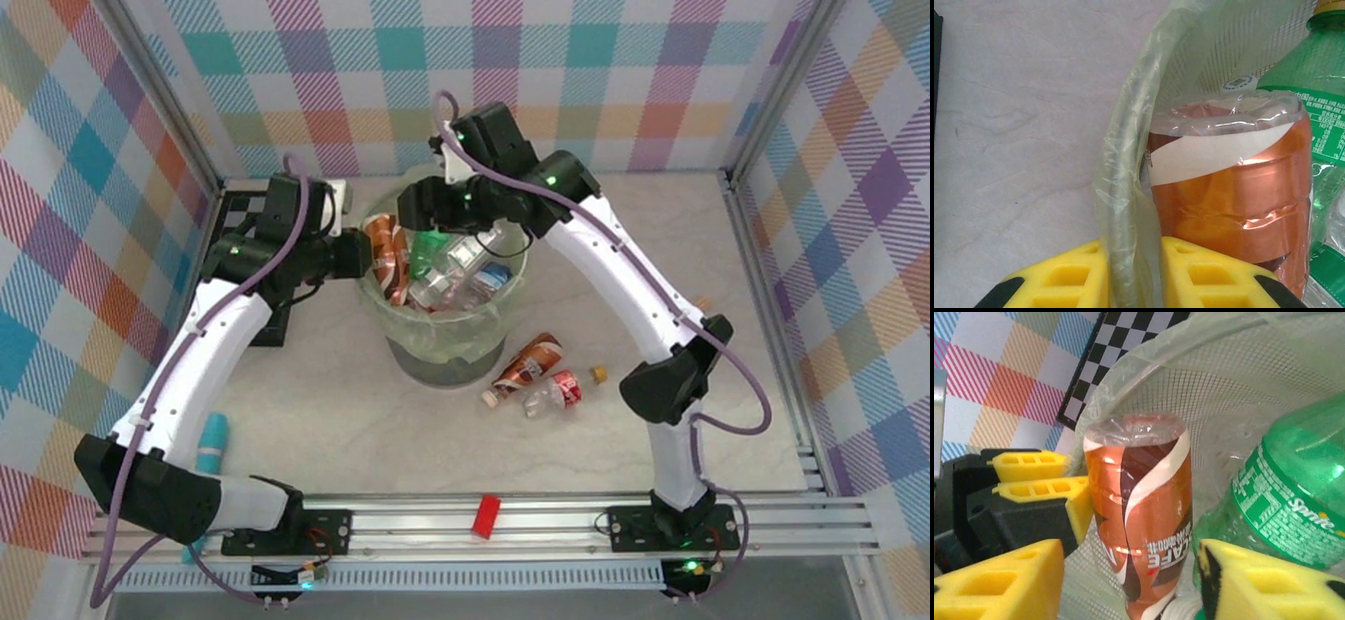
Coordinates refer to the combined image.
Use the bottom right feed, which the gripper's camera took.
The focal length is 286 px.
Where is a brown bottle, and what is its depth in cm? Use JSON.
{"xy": [1139, 511], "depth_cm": 14.0}
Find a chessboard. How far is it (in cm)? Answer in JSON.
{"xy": [1136, 337], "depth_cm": 50.8}
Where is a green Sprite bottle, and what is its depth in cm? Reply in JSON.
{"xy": [1288, 496], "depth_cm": 11.6}
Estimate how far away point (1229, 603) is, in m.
0.066
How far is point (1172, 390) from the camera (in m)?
0.174
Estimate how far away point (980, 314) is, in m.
0.502
